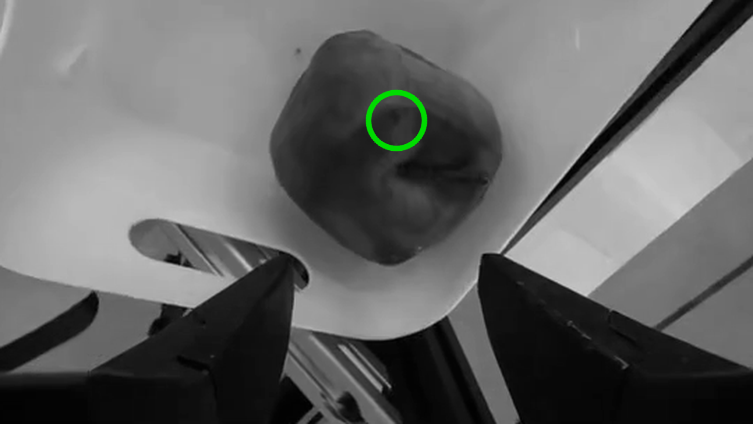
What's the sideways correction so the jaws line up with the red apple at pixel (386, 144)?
Left: 0.1 inches.

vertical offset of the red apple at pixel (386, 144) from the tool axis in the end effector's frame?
Up: 1.1 inches.

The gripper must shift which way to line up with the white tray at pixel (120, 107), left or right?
Left.

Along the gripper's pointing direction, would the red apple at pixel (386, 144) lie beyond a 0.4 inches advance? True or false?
True.

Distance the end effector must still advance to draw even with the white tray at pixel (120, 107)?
3.0 inches.

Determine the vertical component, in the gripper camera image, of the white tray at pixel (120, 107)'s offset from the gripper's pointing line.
Up: 1.2 inches.

